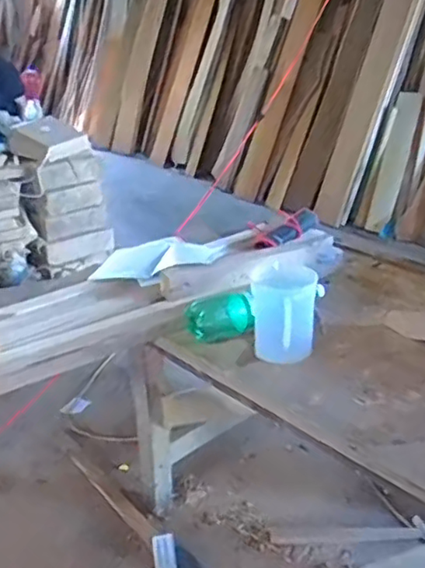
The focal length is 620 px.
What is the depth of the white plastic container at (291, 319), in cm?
122.0
